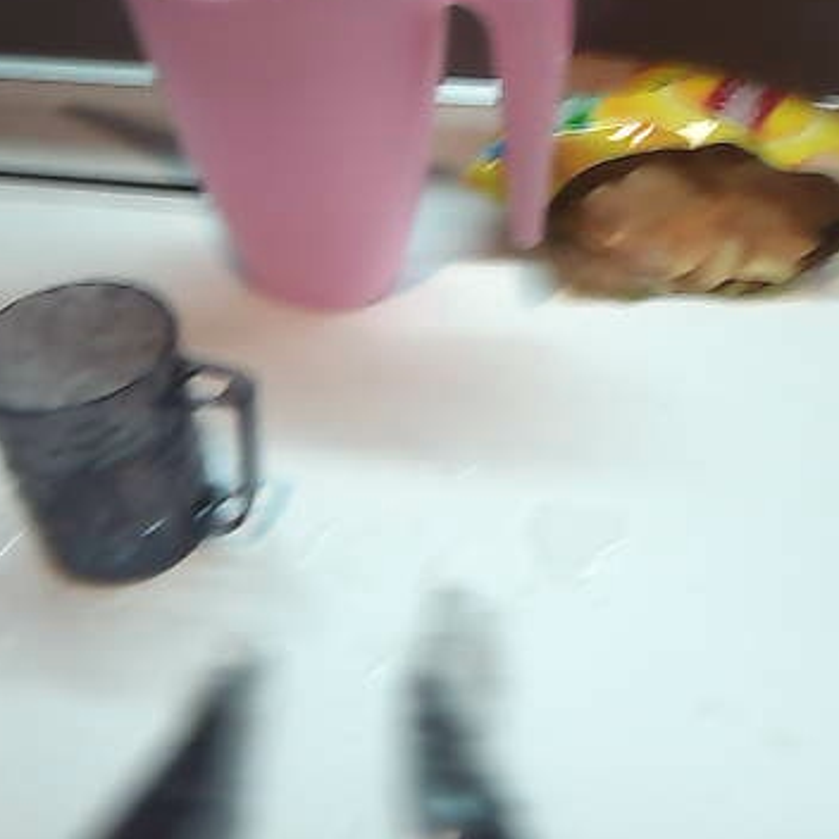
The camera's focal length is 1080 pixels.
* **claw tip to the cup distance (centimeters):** 33.3
